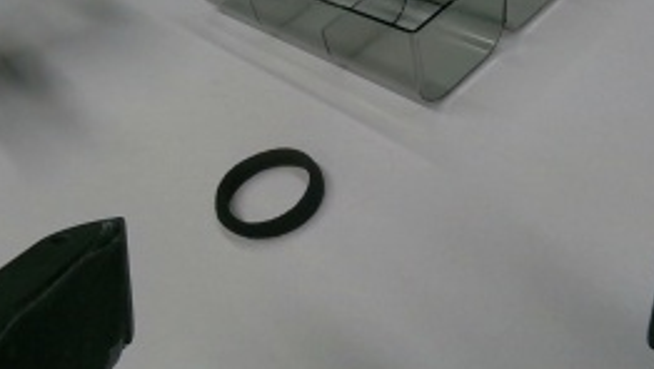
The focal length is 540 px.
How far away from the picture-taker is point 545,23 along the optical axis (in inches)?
10.51

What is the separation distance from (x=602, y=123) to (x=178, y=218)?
0.601 feet

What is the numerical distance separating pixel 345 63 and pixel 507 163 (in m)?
0.101

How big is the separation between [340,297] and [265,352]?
3.3 centimetres

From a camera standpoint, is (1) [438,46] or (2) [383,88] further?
(2) [383,88]

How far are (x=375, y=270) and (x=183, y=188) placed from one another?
0.105 meters

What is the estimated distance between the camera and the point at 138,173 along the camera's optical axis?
26.9cm

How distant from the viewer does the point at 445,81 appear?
242mm

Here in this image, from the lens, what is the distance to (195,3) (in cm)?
36.8

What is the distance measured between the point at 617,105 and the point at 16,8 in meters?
0.442

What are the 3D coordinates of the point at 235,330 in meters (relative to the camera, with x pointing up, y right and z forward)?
(-0.053, -0.033, 0.198)

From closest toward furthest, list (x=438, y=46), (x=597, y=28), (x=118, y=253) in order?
(x=118, y=253)
(x=438, y=46)
(x=597, y=28)

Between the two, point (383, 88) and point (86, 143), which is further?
point (86, 143)

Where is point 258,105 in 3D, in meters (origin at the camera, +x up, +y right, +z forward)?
(0.040, -0.035, 0.280)

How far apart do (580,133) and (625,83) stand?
35 mm

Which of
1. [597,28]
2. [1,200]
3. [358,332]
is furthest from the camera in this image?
[1,200]

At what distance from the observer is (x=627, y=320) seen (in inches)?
6.49

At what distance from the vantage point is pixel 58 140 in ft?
0.998

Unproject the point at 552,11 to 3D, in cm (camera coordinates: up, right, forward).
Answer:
(8.7, 11.3, 27.1)

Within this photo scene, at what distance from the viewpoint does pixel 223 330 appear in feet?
0.653

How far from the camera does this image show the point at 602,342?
0.162 metres

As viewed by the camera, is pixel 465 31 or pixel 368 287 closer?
pixel 368 287

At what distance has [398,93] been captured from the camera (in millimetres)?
257
